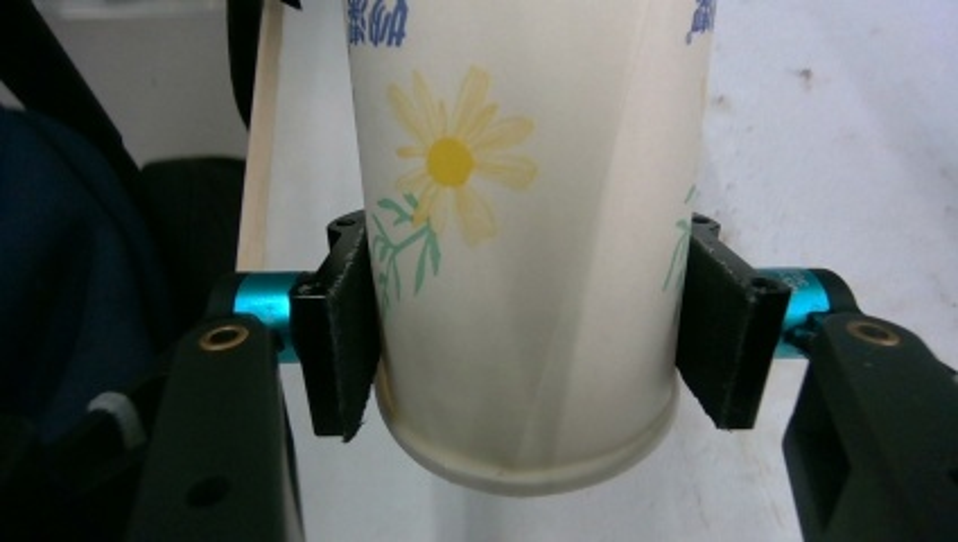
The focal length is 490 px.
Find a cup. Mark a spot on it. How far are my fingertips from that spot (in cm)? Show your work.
Where the fingertips would meet: pixel (517, 299), depth ≈ 11.2 cm
Cup: pixel (529, 98), depth ≈ 6.7 cm
Forward = object depth - fingertip depth = 6.7 - 11.2 = -4.5 cm
Right of the fingertips ≈ -0.2 cm
Down from the fingertips ≈ -3.0 cm
Total distance = √(forward² + right² + down²) = √((-4.5)² + (-0.2)² + (-3.0)²) = 5.4 cm
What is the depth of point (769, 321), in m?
0.079
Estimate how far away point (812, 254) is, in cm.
19.6
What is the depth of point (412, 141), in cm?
7.3
